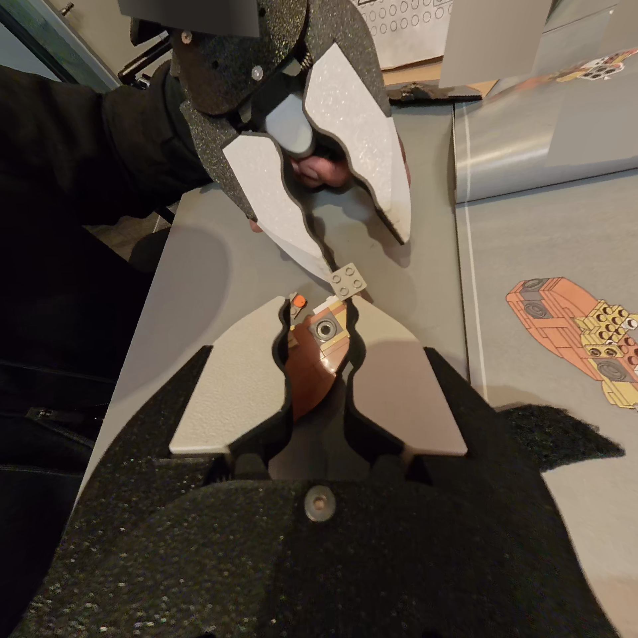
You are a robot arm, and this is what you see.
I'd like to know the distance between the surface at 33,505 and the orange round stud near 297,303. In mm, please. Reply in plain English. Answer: A straight line from the surface at 33,505 to the orange round stud near 297,303 would be 248 millimetres long.
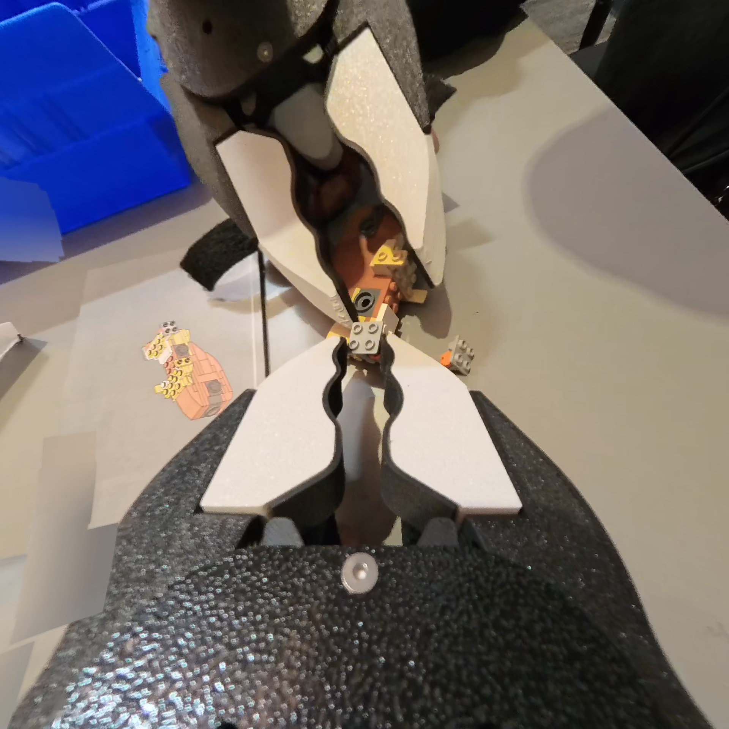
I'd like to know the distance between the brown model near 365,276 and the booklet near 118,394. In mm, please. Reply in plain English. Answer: A straight line from the brown model near 365,276 to the booklet near 118,394 would be 160 millimetres long.
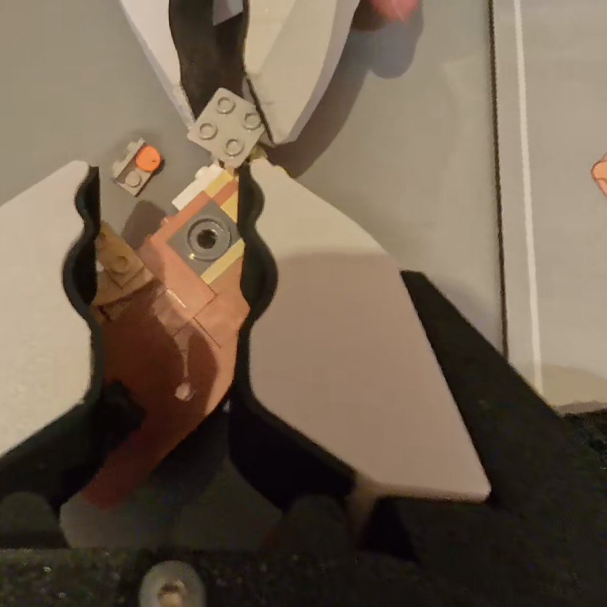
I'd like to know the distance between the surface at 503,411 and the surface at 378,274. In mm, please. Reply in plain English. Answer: A straight line from the surface at 503,411 to the surface at 378,274 would be 28 millimetres long.
